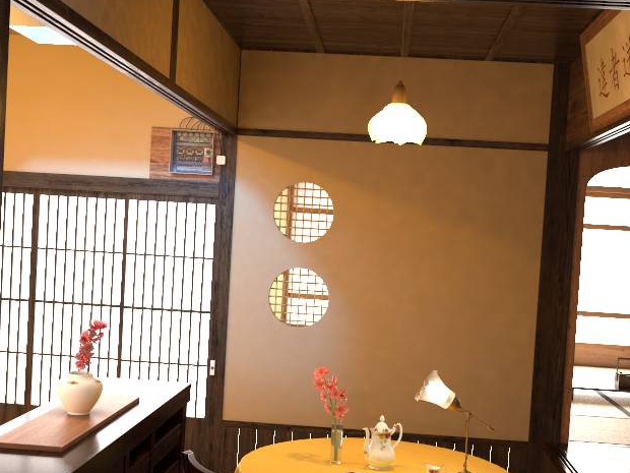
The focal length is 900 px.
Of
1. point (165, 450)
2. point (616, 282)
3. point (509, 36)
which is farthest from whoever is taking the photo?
point (616, 282)

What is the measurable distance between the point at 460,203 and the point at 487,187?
0.21 meters

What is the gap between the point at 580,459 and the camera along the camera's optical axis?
18.8 ft

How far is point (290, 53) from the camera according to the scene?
20.6 feet

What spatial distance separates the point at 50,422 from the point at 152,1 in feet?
6.10

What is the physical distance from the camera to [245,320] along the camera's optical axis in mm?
6316

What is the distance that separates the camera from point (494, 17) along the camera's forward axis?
5042mm

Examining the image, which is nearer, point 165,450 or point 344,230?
point 165,450

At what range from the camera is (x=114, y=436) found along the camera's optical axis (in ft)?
11.3

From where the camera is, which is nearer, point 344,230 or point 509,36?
point 509,36

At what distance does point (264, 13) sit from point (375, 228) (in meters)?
1.72

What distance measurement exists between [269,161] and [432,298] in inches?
58.2

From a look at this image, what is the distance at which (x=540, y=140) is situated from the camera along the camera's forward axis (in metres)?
6.16

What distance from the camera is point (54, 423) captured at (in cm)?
354

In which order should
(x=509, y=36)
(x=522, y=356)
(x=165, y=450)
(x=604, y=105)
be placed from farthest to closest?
(x=522, y=356)
(x=509, y=36)
(x=604, y=105)
(x=165, y=450)

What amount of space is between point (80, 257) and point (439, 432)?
3981 millimetres

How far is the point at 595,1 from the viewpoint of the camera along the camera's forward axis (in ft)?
7.75

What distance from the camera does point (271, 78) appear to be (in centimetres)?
630

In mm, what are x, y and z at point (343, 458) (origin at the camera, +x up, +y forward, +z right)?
(-1096, 4415, 143)

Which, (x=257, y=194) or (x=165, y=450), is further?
(x=257, y=194)

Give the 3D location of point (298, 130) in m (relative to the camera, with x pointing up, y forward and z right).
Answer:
(0.73, 6.28, -0.12)

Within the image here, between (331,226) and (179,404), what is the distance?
2166 millimetres

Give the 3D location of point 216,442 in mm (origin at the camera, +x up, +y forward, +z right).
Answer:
(-1457, 6324, -692)
